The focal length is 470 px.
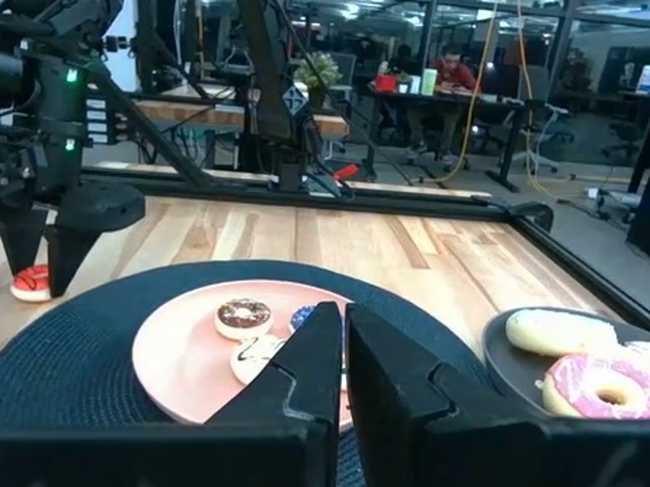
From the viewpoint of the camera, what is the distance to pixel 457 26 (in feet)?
12.233

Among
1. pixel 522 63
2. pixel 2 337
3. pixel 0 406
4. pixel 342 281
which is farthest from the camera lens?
pixel 522 63

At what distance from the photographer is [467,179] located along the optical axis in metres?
3.979

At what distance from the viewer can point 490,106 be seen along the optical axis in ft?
12.430

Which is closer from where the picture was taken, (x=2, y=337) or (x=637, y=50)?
(x=2, y=337)

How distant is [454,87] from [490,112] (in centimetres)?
45.4

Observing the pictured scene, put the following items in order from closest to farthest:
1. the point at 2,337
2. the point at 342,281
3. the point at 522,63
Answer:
the point at 2,337 < the point at 342,281 < the point at 522,63

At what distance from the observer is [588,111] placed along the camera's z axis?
412.1cm

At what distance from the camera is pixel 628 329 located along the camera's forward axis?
0.449 meters

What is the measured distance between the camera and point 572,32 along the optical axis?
398.9 cm

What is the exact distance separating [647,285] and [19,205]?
122.48 inches

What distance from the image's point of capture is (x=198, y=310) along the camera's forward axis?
0.402 m

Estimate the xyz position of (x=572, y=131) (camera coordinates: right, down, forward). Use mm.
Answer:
(2145, -972, 4185)

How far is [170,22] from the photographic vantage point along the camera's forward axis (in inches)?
86.16

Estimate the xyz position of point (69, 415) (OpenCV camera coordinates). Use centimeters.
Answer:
(-16.8, 11.2, 30.0)

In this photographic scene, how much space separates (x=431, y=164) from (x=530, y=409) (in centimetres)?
384.4

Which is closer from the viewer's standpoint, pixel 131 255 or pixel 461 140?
pixel 131 255

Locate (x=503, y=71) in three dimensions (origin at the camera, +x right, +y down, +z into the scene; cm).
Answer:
(142.9, -137.3, 384.8)

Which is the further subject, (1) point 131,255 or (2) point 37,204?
(1) point 131,255

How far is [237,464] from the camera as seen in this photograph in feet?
0.110

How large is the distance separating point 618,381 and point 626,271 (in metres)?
2.989

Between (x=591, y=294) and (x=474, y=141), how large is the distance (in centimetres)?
377.2

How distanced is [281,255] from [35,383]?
1.015 ft
